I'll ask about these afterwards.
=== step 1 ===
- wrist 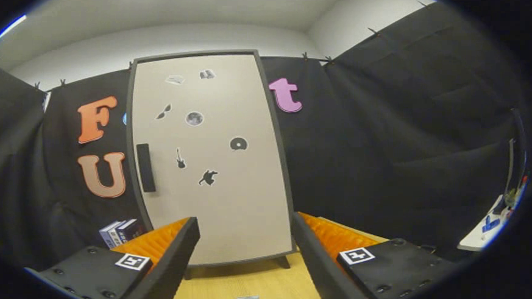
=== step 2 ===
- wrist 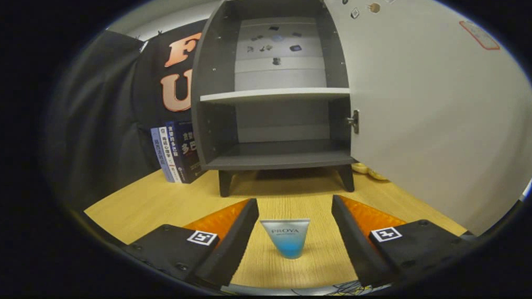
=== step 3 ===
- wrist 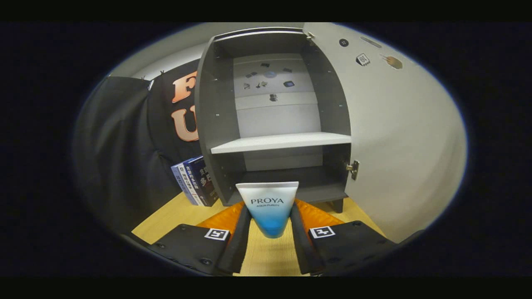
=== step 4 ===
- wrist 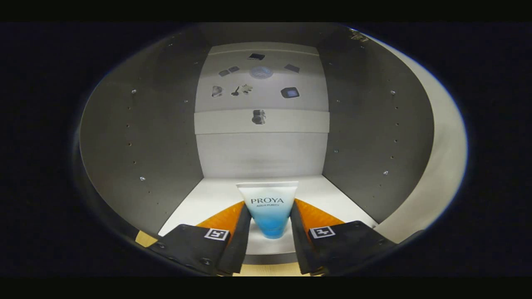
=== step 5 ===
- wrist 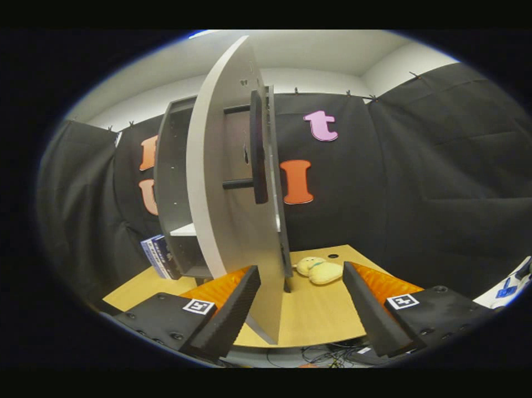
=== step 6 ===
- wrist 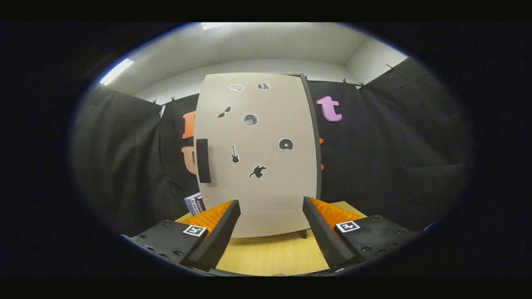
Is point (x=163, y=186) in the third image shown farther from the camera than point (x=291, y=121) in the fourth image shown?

Yes.

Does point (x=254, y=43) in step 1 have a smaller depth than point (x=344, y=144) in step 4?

No.

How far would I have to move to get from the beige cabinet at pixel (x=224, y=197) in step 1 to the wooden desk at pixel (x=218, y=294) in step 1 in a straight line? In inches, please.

14.8

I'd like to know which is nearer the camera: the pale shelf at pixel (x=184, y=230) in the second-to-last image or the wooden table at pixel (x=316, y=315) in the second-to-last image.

wooden table

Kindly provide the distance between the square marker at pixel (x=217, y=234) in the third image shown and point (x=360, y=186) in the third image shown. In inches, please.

13.8

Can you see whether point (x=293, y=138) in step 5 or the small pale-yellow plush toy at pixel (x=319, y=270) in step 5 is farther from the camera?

point (x=293, y=138) in step 5

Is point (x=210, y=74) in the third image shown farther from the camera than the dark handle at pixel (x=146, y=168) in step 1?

No.

